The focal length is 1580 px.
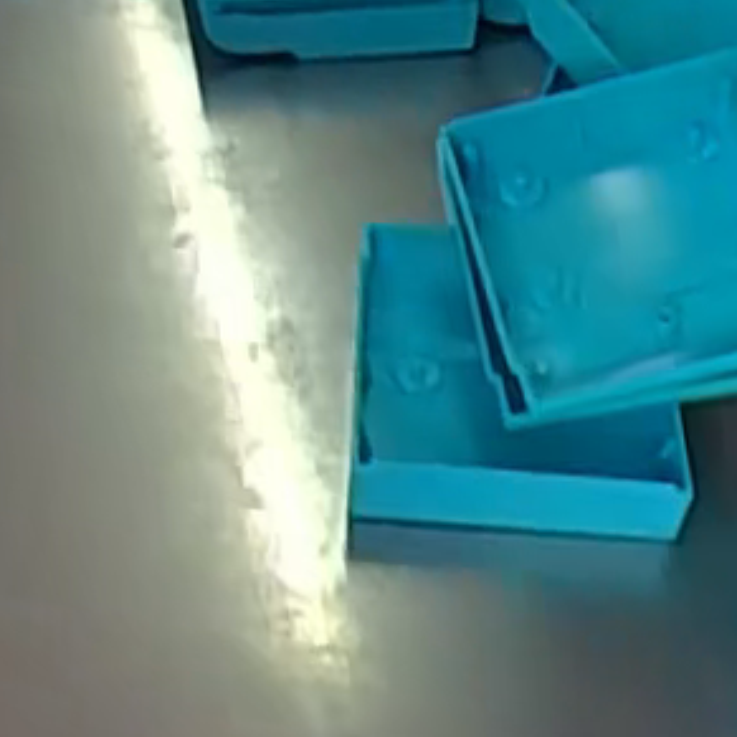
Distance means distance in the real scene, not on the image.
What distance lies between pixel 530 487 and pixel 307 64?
23.8 cm

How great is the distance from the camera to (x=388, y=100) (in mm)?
648

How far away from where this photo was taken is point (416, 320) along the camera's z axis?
1.799ft

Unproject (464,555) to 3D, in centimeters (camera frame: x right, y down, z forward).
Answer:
(3.0, 5.8, 49.4)

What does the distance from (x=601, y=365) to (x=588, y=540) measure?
0.056m

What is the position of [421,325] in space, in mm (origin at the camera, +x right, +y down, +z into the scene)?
(18, -15, 547)

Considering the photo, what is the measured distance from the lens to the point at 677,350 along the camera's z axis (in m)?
0.487

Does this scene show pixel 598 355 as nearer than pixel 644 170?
Yes

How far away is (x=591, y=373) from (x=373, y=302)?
10.1 centimetres

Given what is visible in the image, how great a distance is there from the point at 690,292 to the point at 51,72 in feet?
0.897

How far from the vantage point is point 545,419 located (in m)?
0.486

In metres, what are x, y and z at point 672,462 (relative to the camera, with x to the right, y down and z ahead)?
(0.096, 0.030, 0.504)

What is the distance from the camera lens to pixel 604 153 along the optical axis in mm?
536

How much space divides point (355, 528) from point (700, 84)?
0.604ft

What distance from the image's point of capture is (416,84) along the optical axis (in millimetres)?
652

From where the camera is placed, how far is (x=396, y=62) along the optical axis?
0.647 m

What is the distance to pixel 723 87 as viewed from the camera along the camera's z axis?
0.521m

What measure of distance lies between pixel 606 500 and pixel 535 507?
0.83 inches

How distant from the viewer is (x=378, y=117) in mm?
647
